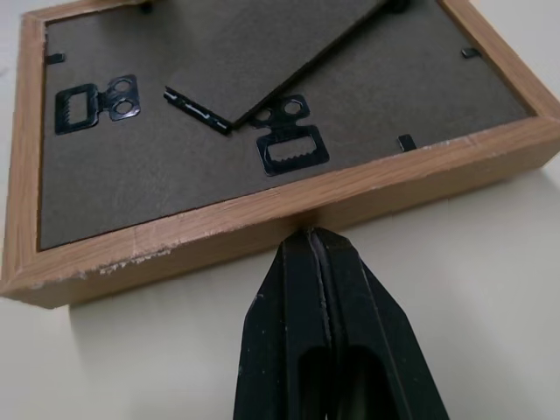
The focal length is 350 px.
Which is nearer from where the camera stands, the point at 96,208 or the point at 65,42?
the point at 96,208

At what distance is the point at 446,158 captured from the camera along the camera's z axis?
0.096 meters

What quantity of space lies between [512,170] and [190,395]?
0.118 meters

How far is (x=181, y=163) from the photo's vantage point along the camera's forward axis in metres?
0.101

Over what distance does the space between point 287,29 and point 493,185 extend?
9.0 centimetres

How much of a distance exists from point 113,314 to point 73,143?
5.4cm

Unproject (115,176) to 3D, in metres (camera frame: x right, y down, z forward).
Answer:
(-0.046, -0.010, 0.100)

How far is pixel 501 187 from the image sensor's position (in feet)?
0.391

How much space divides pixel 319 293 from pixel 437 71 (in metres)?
0.090

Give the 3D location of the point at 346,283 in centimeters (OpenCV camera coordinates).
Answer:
(1.4, 1.4, 6.8)

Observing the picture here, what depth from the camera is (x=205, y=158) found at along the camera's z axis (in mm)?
101

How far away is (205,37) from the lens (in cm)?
12.7

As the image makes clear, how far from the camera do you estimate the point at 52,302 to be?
94mm

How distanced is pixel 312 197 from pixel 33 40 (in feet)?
0.410

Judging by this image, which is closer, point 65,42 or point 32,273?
point 32,273

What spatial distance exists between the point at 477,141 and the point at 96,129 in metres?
0.115

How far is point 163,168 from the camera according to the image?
0.100m

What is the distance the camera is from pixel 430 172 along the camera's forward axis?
3.70 inches

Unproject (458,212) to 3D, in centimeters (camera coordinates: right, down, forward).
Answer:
(6.2, 0.1, 11.5)

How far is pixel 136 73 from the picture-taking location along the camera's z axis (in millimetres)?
120
